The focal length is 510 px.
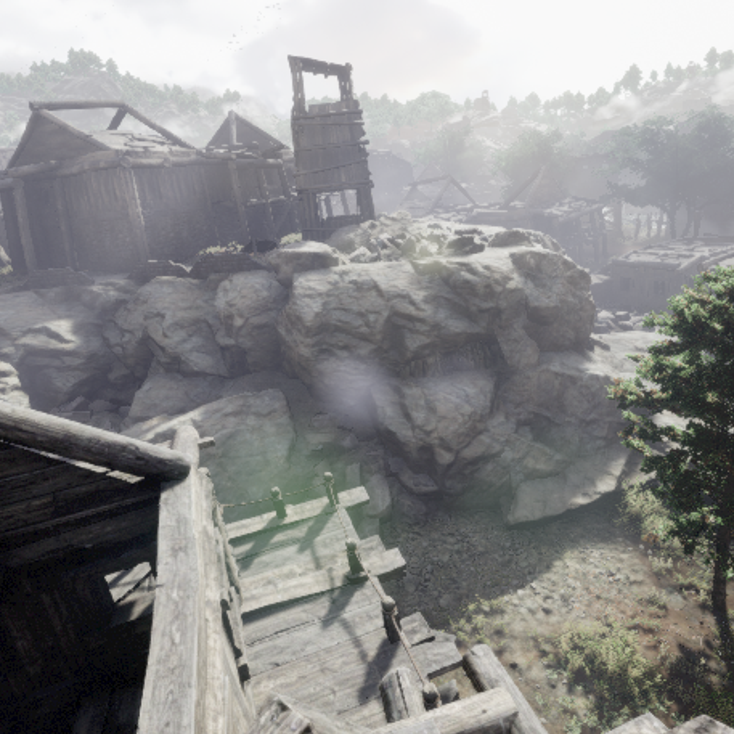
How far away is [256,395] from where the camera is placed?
16.8 m

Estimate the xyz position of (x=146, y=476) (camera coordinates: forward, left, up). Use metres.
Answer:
(7.17, 2.87, -1.39)

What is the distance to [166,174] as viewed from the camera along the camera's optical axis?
26413 mm

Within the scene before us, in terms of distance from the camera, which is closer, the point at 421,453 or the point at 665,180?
the point at 421,453

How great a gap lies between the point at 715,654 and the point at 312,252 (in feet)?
50.4

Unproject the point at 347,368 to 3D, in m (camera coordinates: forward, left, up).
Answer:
(16.78, 0.58, 0.03)

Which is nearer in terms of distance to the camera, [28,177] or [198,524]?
[198,524]

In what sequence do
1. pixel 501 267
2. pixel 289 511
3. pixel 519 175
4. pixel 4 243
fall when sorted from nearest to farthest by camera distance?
pixel 289 511
pixel 501 267
pixel 4 243
pixel 519 175

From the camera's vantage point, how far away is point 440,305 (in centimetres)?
1671

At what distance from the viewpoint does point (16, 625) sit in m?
7.61

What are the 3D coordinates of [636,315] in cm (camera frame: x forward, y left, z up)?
(2690, -1467, 286)

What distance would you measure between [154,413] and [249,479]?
565cm

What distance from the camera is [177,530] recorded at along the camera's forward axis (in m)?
6.36

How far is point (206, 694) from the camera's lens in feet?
15.8

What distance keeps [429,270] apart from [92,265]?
1908 cm

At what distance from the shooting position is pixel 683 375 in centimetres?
937

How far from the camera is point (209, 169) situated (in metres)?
28.9

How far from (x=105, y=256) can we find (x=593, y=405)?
2396 cm

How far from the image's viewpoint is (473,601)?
39.2ft

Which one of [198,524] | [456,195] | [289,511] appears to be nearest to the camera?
[198,524]

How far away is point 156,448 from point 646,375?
370 inches

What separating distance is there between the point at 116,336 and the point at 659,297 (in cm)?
2963

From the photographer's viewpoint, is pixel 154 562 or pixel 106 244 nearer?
pixel 154 562
